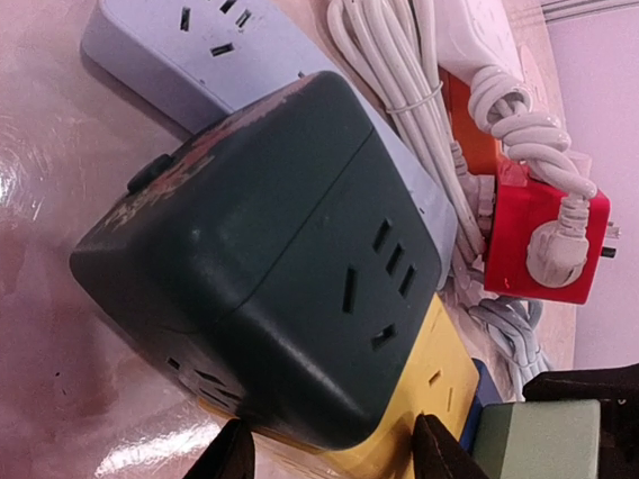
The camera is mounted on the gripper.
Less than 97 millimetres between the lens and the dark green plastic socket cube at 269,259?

Yes.

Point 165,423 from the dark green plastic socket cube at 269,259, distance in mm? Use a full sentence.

The distance of point 165,423 from the dark green plastic socket cube at 269,259 is about 91 millimetres.

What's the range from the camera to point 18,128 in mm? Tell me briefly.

The range from the camera to point 18,128 is 83 millimetres.

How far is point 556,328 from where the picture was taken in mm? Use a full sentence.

The estimated depth of point 556,328 from the camera is 467 millimetres.

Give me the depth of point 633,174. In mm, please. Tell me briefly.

Point 633,174 lies at roughly 551 millimetres from the camera.

